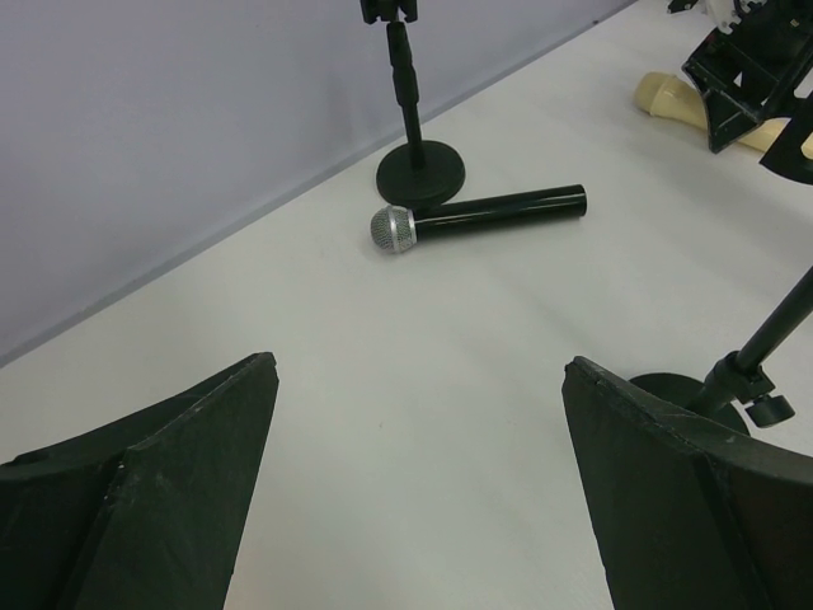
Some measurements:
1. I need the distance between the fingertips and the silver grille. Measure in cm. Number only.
38.2
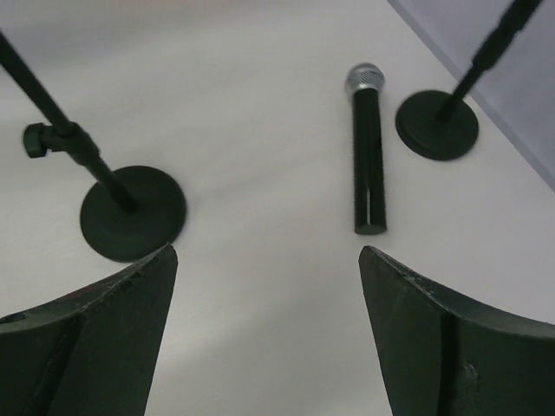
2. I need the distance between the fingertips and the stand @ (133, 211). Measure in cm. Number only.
27.0
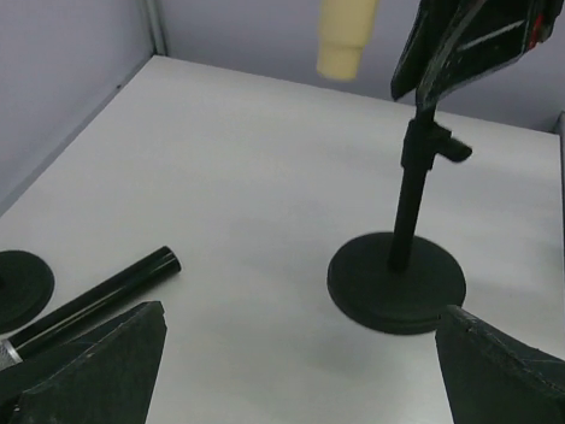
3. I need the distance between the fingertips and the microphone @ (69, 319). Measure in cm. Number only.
40.8
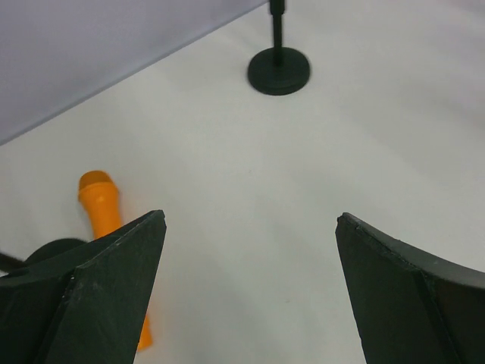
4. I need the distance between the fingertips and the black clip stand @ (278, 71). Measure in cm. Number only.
40.2
